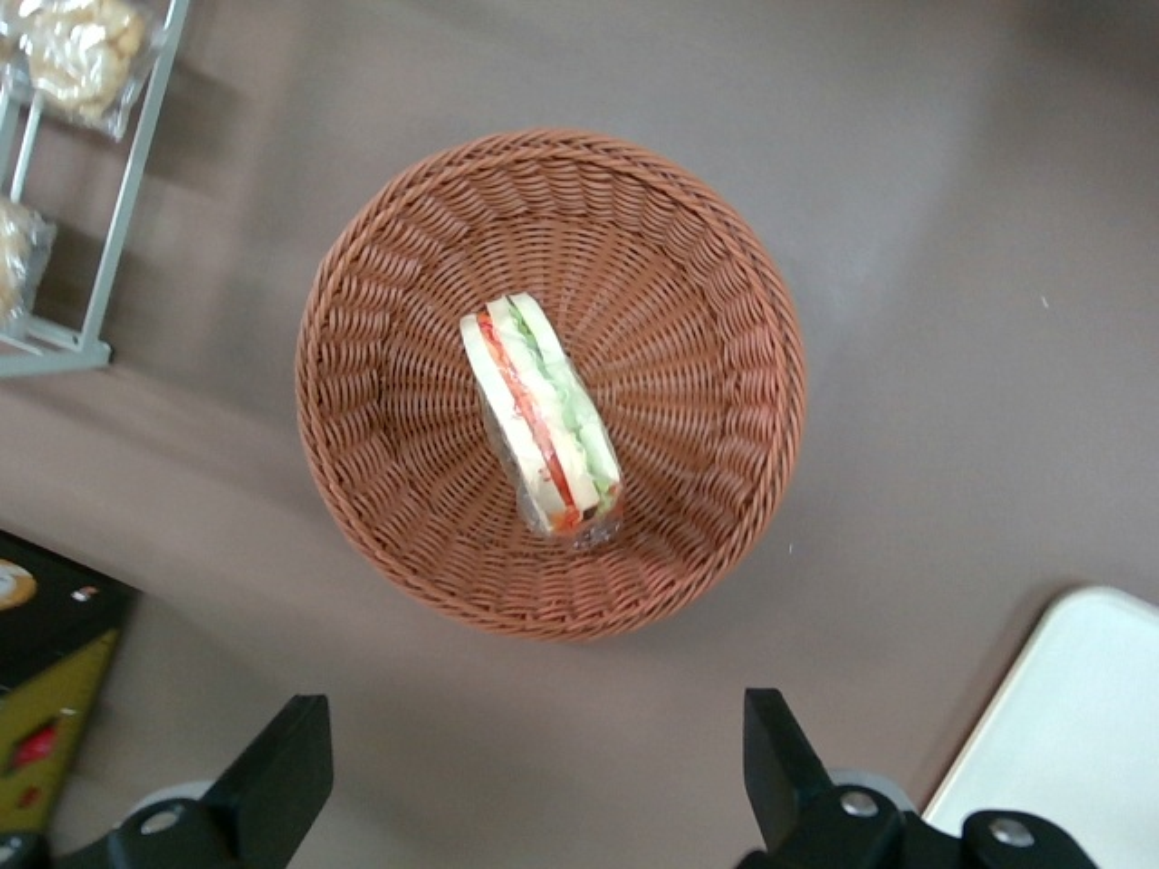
Would a 22 inches slot accommodate the basket near [725, 274] widthwise? True or false?
Answer: true
Quick one: depth of the basket near [725, 274] in inches? Leave out the unit.
Answer: 15.9
What's the straight distance from the basket near [725, 274] over to the sandwich near [540, 415] in inches? Leave out the unit.
Answer: 5.5
